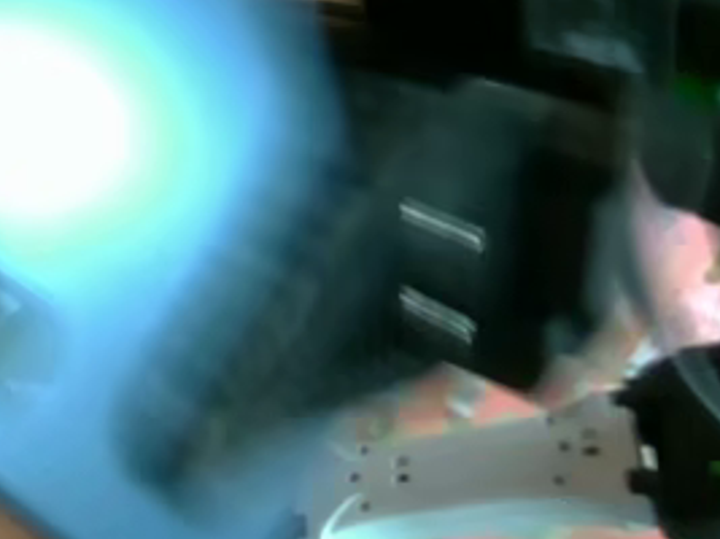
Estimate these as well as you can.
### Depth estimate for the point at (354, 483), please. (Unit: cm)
The camera is 50.8 cm from the point at (354, 483).

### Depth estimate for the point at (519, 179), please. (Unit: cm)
The camera is 17.4 cm from the point at (519, 179).

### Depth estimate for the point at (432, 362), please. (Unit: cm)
The camera is 18.3 cm from the point at (432, 362).

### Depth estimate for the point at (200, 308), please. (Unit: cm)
The camera is 14.5 cm from the point at (200, 308).

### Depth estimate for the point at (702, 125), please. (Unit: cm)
The camera is 24.7 cm from the point at (702, 125).

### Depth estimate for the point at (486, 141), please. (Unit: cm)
The camera is 16.8 cm from the point at (486, 141).

